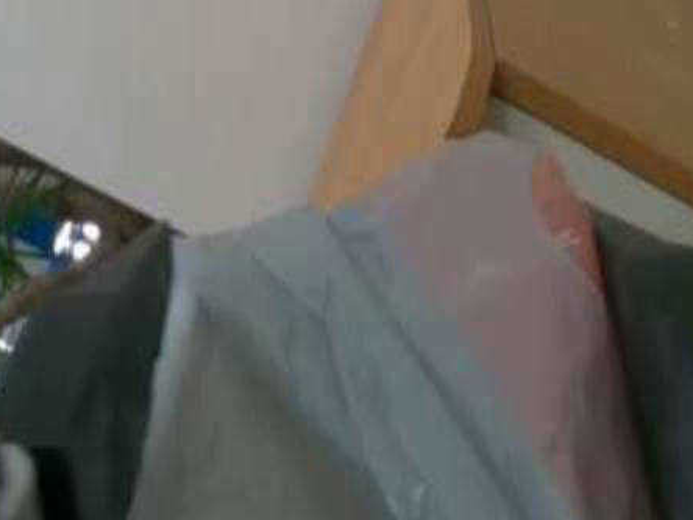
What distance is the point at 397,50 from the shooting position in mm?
531

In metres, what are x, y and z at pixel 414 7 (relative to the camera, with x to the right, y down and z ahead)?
(0.045, -0.126, 0.506)

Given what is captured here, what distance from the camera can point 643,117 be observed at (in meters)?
0.372

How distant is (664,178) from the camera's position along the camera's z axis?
36.3 centimetres

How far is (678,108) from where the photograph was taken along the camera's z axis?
0.401 meters

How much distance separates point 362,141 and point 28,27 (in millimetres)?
389

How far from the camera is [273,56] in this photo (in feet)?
2.401

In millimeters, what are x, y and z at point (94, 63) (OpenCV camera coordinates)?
(-253, -148, 749)

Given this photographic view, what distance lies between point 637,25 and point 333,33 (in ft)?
1.056

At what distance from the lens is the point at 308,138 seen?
2.524 ft

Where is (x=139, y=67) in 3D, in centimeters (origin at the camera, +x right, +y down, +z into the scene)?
(-20.6, -14.4, 74.8)

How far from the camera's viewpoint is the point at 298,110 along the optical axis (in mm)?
757

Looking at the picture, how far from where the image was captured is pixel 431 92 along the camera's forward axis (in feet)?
1.271

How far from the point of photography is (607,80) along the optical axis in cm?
38.3
